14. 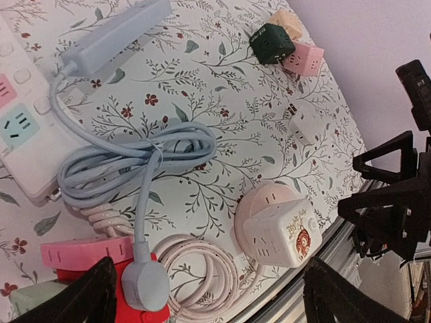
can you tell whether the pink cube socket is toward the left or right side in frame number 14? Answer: Right
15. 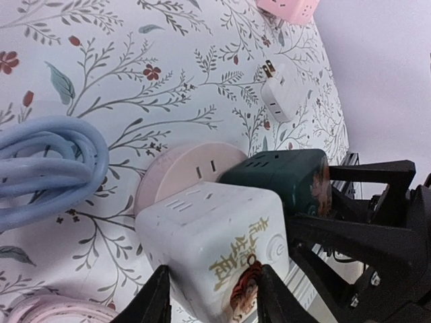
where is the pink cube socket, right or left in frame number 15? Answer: Right
